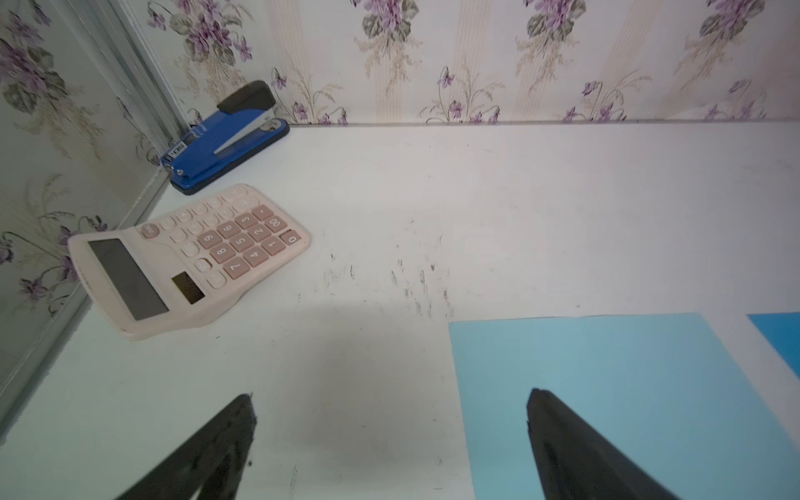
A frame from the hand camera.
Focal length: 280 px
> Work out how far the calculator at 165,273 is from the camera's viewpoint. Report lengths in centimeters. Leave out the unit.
22.4
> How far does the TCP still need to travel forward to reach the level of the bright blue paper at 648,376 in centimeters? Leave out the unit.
7.9
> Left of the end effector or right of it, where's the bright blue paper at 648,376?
right
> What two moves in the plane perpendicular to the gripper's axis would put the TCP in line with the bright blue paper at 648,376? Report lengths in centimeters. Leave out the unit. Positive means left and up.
(-18.4, -8.2)
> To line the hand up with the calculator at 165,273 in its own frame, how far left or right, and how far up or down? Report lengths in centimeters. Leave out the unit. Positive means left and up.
(18.3, -3.1)
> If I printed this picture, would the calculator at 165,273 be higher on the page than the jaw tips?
yes
